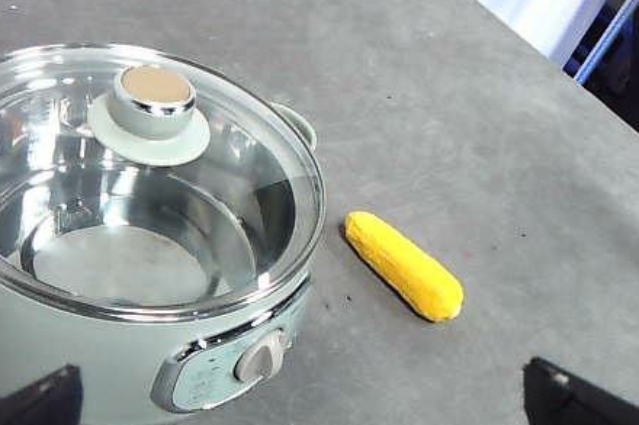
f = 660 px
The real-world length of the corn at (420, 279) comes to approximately 14 centimetres.
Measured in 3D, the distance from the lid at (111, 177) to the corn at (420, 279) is 27 centimetres.
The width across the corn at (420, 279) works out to 4 centimetres.
